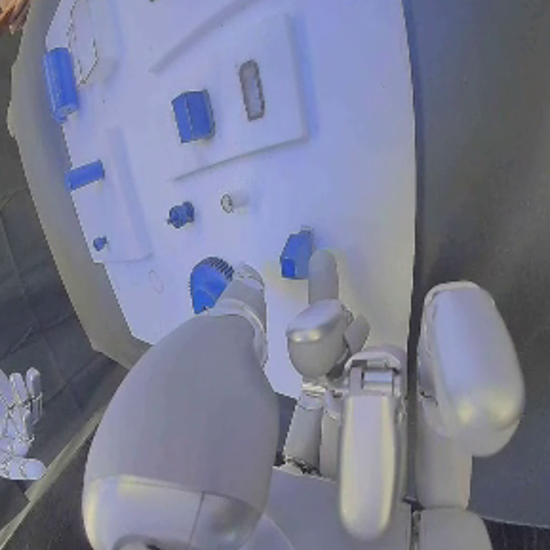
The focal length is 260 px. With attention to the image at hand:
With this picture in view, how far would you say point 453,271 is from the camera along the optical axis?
0.390 ft

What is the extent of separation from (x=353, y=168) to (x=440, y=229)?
0.051m

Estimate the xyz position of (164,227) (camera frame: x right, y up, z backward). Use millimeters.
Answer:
(-101, 37, -225)

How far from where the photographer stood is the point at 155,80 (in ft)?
0.539

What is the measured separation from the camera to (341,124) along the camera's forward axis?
0.120 metres

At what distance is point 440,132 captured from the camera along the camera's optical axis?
0.332ft

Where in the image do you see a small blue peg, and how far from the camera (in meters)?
(299, 255), 0.139 meters

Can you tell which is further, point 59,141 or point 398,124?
point 59,141

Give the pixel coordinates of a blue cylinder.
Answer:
(61, 78)

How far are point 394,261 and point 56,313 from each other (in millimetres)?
1353

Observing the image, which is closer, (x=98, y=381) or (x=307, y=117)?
(x=307, y=117)

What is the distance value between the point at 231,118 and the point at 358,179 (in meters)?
0.076

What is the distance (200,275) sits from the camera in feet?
0.674

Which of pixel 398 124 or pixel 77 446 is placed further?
pixel 77 446

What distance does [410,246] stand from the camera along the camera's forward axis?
0.124 m

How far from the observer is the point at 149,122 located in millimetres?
182

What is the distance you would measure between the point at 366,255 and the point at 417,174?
4.5cm

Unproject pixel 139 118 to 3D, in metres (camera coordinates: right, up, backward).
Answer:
(-0.110, 0.107, -0.186)

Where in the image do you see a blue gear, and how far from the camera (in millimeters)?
[210, 282], 200 millimeters

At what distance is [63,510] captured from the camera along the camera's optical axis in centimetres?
59.8
